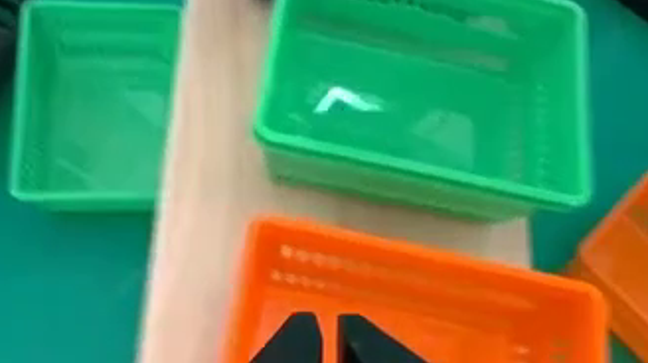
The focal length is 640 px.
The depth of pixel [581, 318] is 10.8 inches.
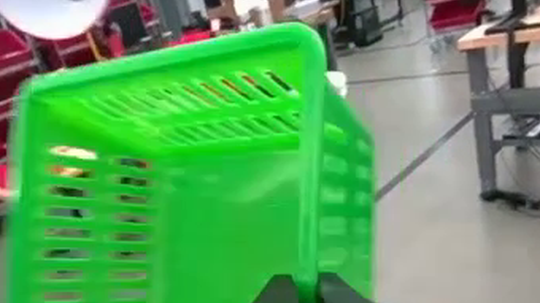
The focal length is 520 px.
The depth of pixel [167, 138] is 7.5 inches.
